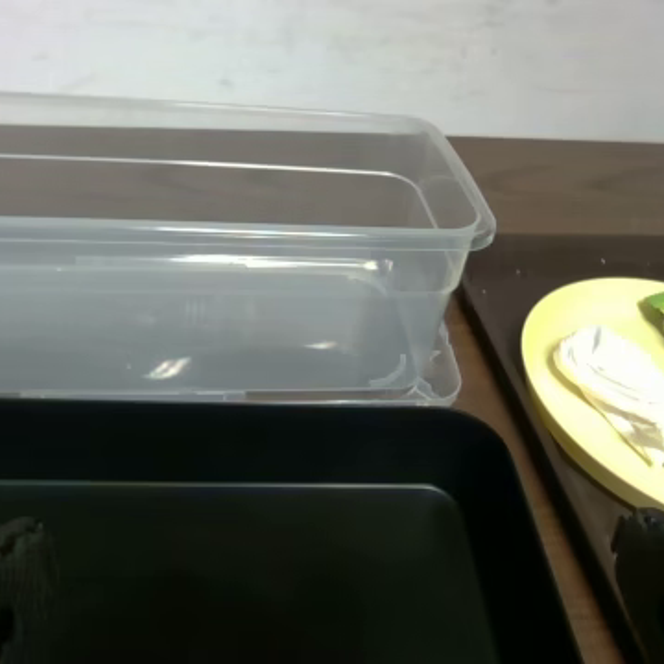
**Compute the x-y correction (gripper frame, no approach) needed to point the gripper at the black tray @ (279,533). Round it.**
2 centimetres left / 10 centimetres down

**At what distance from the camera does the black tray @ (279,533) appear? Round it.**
24 centimetres

